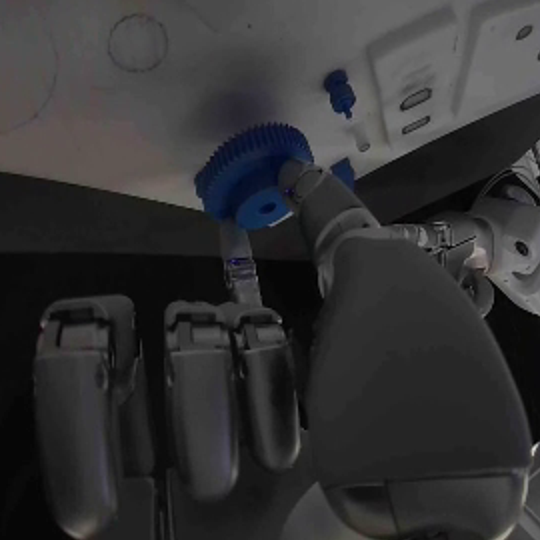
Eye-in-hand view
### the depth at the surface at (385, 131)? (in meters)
approx. 0.201m

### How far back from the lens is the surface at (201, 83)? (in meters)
approx. 0.111m

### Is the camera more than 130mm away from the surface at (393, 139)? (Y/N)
Y

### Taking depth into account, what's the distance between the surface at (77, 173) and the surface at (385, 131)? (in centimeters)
approx. 22.0cm

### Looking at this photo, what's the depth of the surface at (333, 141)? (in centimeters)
approx. 19.6cm

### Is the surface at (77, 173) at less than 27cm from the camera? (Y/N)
Y

